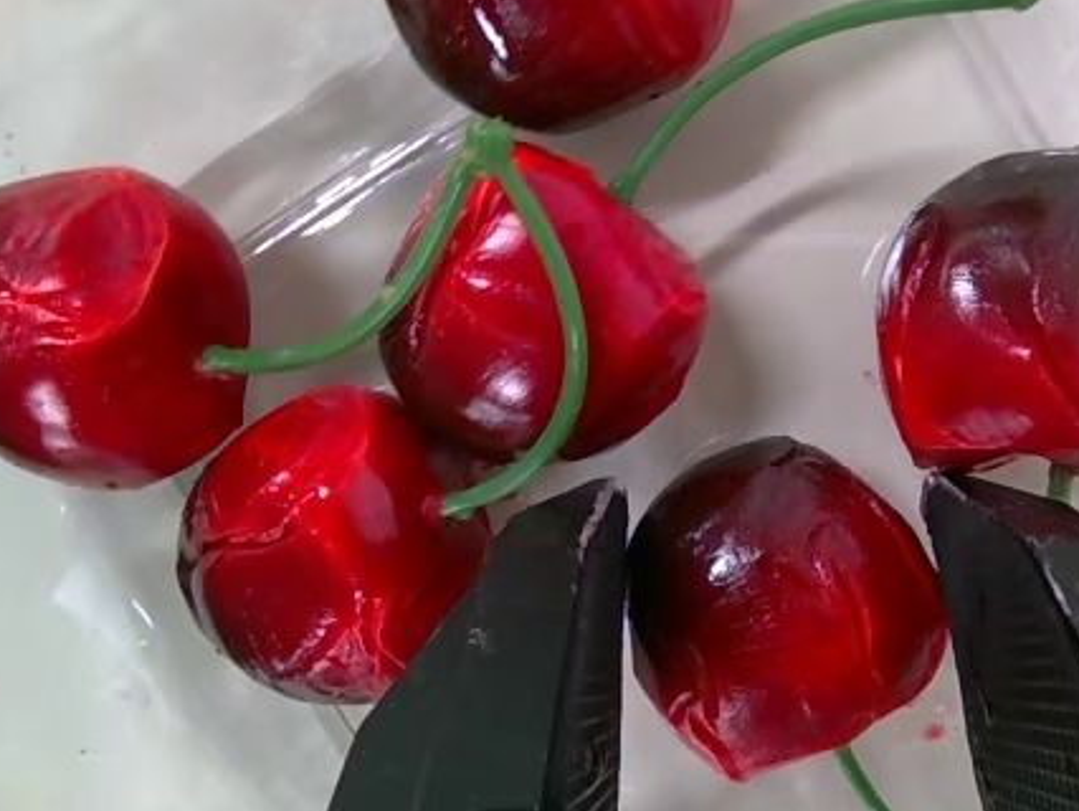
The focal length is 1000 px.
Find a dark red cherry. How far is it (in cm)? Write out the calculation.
Pixel: (783, 606)
Edges: (664, 716), (944, 656)
Span in the image = sqrt((944 - 664)^2 + (716 - 656)^2) = 286 px
Real span: about 2.8 cm
Distance = focal length * real span / span in the image = 1000 * 2.8 / 286 = 9.8 cm
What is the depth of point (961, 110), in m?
0.108
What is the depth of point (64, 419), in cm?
9.7
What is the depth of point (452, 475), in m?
0.102
